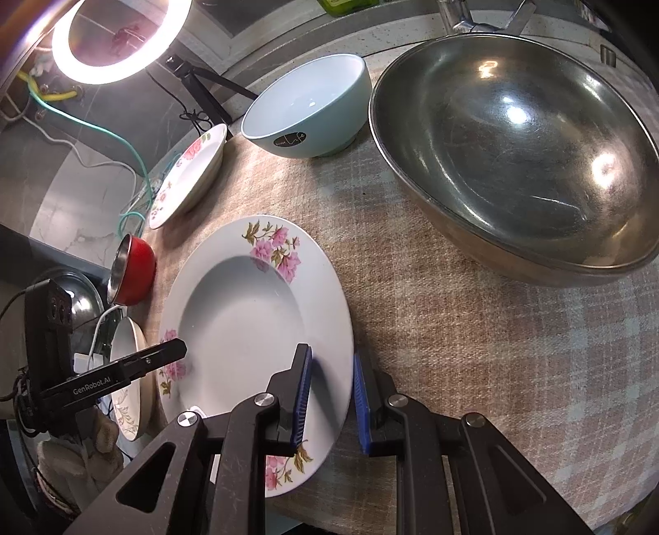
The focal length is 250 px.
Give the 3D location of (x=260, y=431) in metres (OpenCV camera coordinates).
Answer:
(-0.021, 0.044, 0.065)

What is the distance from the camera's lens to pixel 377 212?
6.24 inches

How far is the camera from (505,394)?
9.7cm

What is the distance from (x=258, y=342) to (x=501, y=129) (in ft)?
0.648

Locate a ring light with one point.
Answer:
(120, 37)

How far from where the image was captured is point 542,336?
9.5cm

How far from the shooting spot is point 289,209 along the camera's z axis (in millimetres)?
196

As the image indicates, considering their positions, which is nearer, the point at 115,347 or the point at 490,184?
the point at 490,184

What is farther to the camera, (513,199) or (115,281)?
(115,281)

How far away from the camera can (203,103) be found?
307 millimetres

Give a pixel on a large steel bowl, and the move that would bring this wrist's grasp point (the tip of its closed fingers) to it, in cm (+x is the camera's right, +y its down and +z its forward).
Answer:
(514,152), offset (8.7, -10.1, -4.3)

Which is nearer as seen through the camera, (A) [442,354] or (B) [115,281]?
(A) [442,354]

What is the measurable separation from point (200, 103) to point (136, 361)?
405 mm

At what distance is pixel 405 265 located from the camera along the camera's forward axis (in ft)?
0.466

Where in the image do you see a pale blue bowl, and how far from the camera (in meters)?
[304,107], 0.185 meters

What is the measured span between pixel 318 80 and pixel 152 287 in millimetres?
336

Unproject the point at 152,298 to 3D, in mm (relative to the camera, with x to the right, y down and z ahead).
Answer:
(-257, 17, 300)

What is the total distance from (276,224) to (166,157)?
1.907ft

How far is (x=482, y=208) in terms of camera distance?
0.089 m

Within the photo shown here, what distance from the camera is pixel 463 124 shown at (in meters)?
0.094
